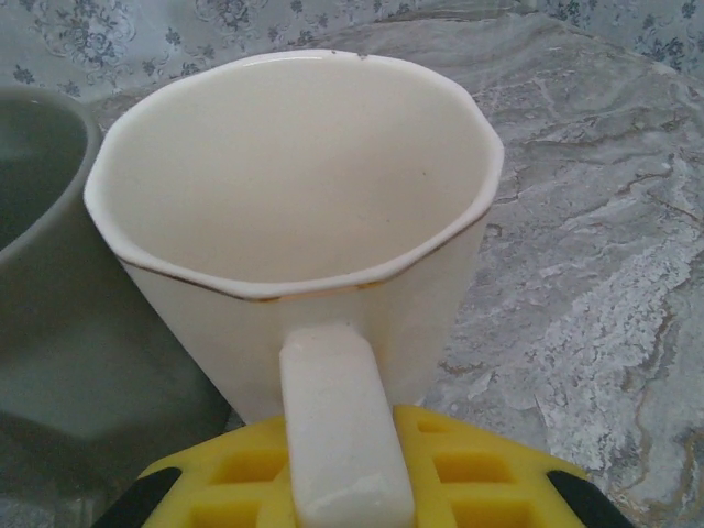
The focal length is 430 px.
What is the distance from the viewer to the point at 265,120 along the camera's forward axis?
12.0 centimetres

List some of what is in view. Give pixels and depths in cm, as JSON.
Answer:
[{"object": "cream mug", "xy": [297, 220], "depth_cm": 13.7}, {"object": "grey mug", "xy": [44, 275], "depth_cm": 7.6}]

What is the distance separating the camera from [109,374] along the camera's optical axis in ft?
0.327

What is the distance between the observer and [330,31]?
0.421 metres

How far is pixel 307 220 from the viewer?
138mm

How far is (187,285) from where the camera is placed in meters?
0.066

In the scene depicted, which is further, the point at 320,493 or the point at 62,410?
the point at 62,410

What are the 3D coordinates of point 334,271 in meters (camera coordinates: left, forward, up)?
(0.008, 0.147, -0.002)

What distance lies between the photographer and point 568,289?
7.81 inches

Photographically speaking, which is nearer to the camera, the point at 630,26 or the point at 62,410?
the point at 62,410

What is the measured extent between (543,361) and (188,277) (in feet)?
0.509

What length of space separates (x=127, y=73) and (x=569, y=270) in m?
0.369

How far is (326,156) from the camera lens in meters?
0.127

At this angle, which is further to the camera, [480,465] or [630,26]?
[630,26]

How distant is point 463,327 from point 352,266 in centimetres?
6.9

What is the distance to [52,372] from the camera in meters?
0.086

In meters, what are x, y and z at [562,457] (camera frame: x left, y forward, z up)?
(-0.073, 0.152, -0.068)

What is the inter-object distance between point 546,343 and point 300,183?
123 millimetres
